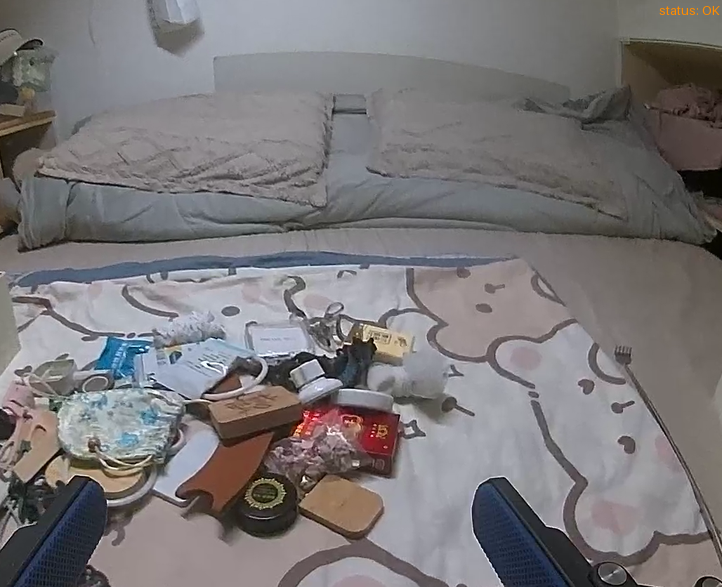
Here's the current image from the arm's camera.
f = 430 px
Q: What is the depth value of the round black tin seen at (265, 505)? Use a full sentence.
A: The camera sees the round black tin seen at (265, 505) at a depth of 10.8 in.
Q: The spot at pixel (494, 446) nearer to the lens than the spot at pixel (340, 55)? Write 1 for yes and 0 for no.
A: 1
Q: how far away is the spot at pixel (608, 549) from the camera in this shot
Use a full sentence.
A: The range from the camera to the spot at pixel (608, 549) is 9.8 in.
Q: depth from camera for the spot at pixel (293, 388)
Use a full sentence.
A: By my estimate, the spot at pixel (293, 388) is 15.7 in from the camera.
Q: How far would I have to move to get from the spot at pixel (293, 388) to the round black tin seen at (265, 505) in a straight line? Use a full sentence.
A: The distance from the spot at pixel (293, 388) to the round black tin seen at (265, 505) is 5.4 in.
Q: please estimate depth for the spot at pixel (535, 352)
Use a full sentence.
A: The distance from the camera to the spot at pixel (535, 352) comes out to 19.6 in.
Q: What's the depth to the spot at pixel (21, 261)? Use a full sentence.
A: The camera sees the spot at pixel (21, 261) at a depth of 28.4 in.
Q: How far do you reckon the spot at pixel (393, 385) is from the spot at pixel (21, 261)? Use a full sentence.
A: A straight line from the spot at pixel (393, 385) to the spot at pixel (21, 261) would be 32.6 in long.
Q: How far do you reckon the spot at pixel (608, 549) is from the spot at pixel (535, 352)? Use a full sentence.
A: The direct distance between the spot at pixel (608, 549) and the spot at pixel (535, 352) works out to 10.8 in.
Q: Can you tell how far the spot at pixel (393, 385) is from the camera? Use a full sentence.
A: The range from the camera to the spot at pixel (393, 385) is 16.0 in.
